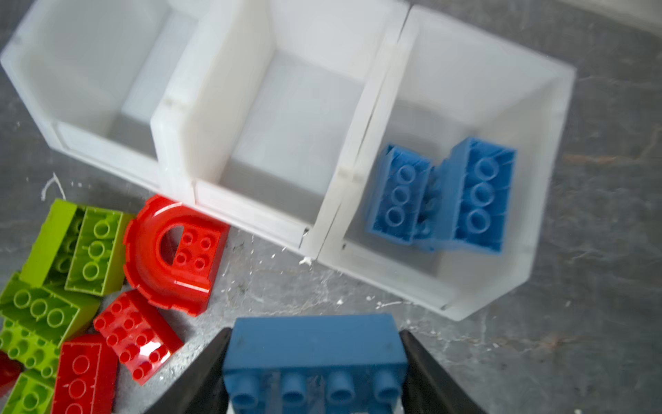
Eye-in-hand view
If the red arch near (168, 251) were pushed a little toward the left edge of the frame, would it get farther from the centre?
Yes
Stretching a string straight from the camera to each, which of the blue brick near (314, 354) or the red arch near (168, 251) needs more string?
The red arch
